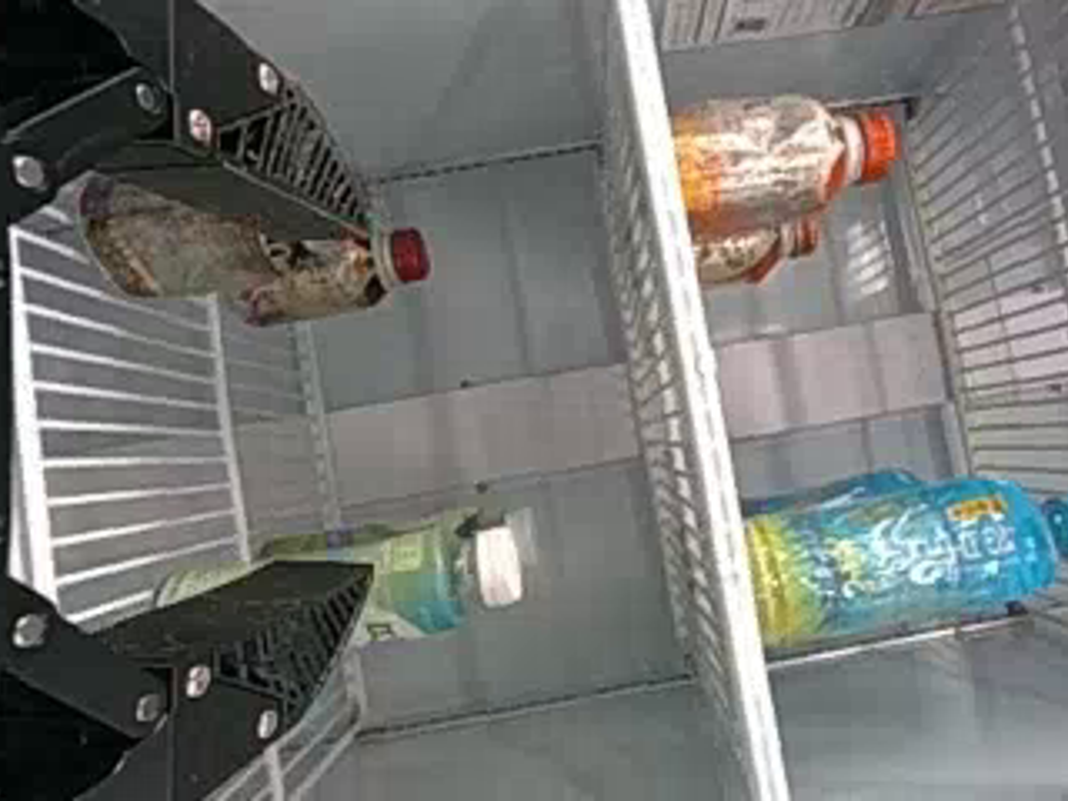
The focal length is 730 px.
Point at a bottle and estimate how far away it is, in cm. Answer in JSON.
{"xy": [916, 559], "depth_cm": 34.7}
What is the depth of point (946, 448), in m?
0.662
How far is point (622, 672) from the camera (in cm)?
62.5
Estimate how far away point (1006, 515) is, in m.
0.353
